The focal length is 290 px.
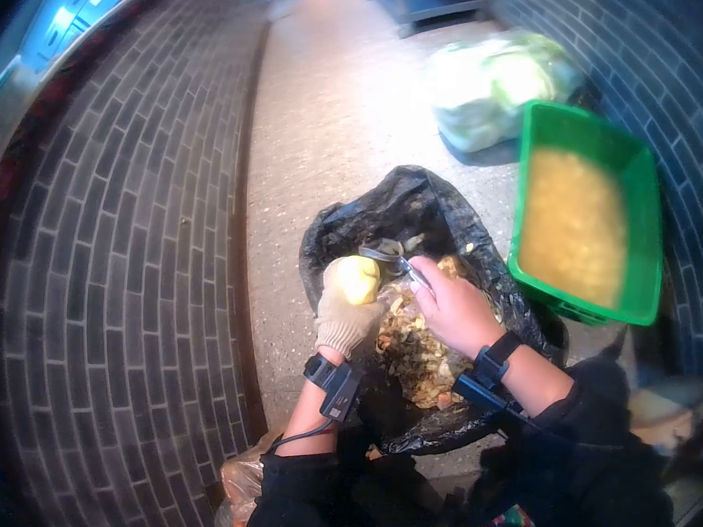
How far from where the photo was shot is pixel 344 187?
1.054 metres

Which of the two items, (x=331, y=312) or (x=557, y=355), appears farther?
(x=557, y=355)

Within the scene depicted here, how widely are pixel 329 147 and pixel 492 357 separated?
3.609ft

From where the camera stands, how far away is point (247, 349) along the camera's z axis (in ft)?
3.248

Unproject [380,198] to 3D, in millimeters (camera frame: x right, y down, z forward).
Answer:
(60, -135, 588)

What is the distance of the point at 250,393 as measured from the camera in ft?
2.992

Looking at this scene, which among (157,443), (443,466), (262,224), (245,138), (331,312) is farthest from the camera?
(245,138)

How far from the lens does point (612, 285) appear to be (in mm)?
526

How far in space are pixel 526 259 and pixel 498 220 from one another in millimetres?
214

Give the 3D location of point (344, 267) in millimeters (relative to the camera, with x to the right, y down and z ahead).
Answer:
(-9, 6, 405)

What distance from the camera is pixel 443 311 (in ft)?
0.966

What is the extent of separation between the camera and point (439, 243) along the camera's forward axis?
0.814 m

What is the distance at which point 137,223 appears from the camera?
668mm

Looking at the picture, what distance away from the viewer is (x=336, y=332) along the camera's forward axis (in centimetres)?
37.4

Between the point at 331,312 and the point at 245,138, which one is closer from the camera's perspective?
the point at 331,312

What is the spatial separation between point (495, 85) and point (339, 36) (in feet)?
4.230

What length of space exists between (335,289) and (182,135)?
0.982 metres

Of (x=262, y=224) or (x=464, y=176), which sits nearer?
(x=464, y=176)

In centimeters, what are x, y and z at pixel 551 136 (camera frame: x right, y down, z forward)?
(56.9, -37.9, 62.8)

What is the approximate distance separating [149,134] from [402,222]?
2.926 feet

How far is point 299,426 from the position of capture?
1.022ft

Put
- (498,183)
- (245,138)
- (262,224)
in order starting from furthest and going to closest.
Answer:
1. (245,138)
2. (262,224)
3. (498,183)

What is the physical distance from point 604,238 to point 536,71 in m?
0.516
